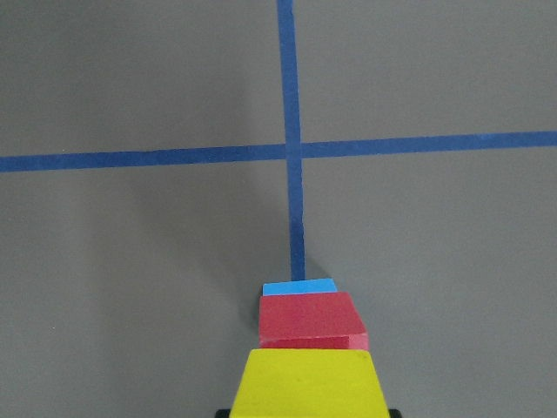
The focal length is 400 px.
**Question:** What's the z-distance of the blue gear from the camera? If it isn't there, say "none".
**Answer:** none

**Question:** Give a pixel on the yellow block, and its distance along the optical axis in centimetres. If it isn't there, say "none".
**Answer:** column 310, row 383, 14.9 cm

